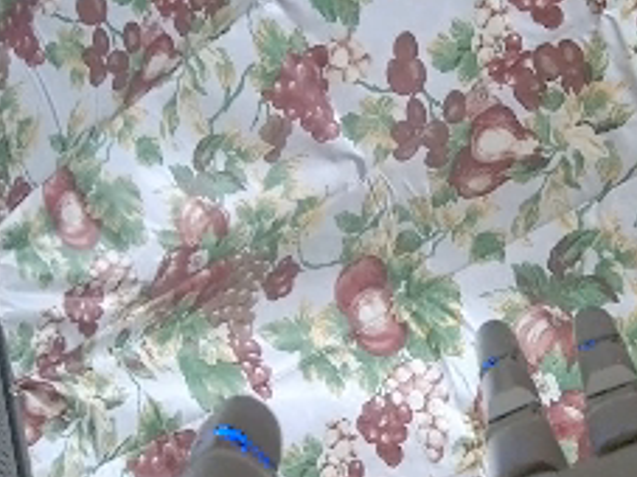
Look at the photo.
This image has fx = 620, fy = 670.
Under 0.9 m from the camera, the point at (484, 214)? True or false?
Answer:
true
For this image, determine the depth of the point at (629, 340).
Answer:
45.3 cm
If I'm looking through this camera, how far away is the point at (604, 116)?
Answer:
52.2 cm
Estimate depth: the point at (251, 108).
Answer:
71.7 cm
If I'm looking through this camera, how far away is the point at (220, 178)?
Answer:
73.0 cm
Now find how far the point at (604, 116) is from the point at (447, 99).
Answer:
15.6 cm
